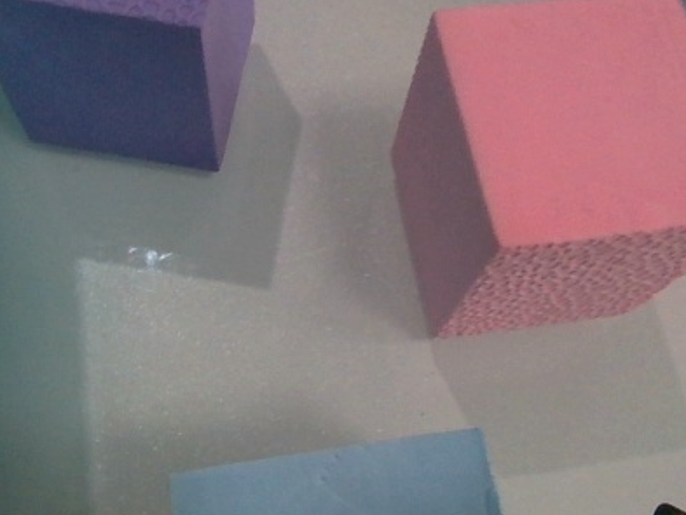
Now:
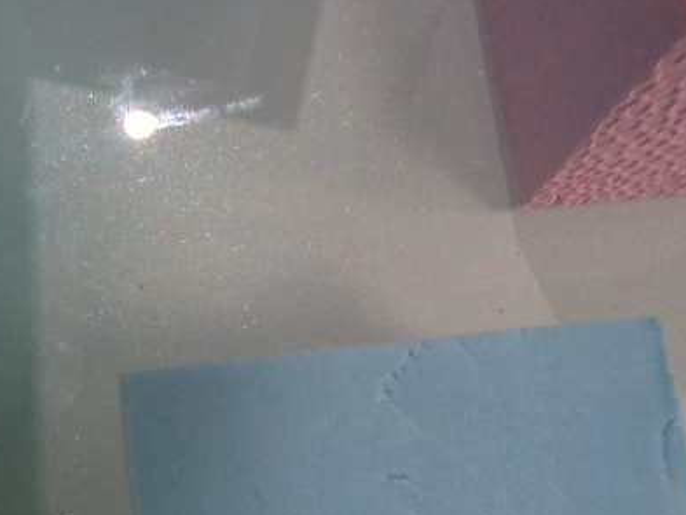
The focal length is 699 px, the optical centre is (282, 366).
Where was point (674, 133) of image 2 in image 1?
[519, 295]
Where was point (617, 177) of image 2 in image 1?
[494, 318]
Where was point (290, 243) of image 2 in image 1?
[269, 371]
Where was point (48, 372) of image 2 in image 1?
[98, 471]
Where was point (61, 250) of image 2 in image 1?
[105, 382]
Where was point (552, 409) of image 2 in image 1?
[420, 485]
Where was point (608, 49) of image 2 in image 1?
[466, 248]
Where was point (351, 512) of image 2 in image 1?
out of view
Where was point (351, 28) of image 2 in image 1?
[308, 214]
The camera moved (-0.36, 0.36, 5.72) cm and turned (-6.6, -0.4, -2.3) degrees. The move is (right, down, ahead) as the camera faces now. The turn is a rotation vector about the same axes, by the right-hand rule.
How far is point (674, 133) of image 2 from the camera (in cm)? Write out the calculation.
Same point in image 1: (519, 295)
Lens distortion: small
Without the rotation = (519, 295) rotated by (6.6, 0.4, 2.3) degrees = (533, 222)
Parallax in x = 533 - 674 = -141 px
Pixels from centre = 533 - 282 = 251 px
Depth = (focal length × move right - pixels from centre × move ahead) / parallax = (699 × (-0.36) - 251 × 5.72) / (-141) = (-251.64 - 1435.72) / (-141) = -1687.36 / (-141) = 12.0 cm
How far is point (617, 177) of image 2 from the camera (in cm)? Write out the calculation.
Same point in image 1: (494, 318)
Lens distortion: small
Without the rotation = (494, 318) rotated by (6.6, 0.4, 2.3) degrees = (506, 245)
Parallax in x = 506 - 617 = -111 px
Pixels from centre = 506 - 282 = 224 px
Depth = (focal length × move right - pixels from centre × move ahead) / parallax = (699 × (-0.36) - 224 × 5.72) / (-111) = (-251.64 - 1281.28) / (-111) = -1532.92 / (-111) = 13.8 cm
